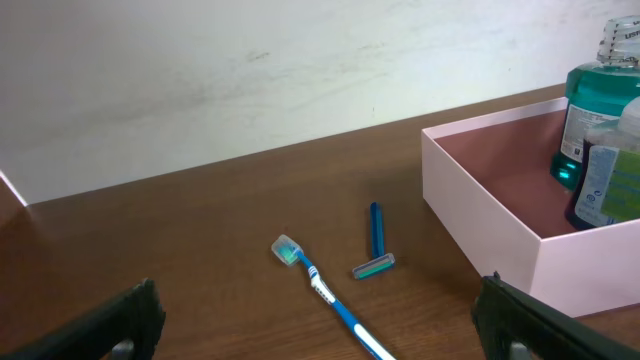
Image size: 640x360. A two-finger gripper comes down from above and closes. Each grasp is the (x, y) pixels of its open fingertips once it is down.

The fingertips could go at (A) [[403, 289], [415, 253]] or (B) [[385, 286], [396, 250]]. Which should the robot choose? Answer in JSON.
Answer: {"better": "B", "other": "misses"}

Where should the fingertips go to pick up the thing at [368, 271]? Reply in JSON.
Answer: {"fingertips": [[366, 254], [381, 286]]}

